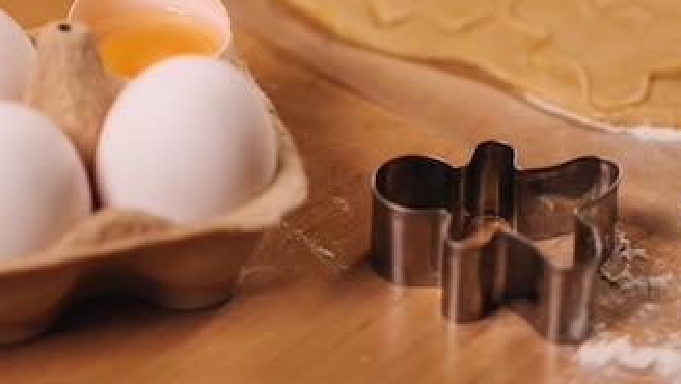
Estimate the distance from the camera to the metal cookie cutter at pixel (497, 233). Around 64.8 centimeters.
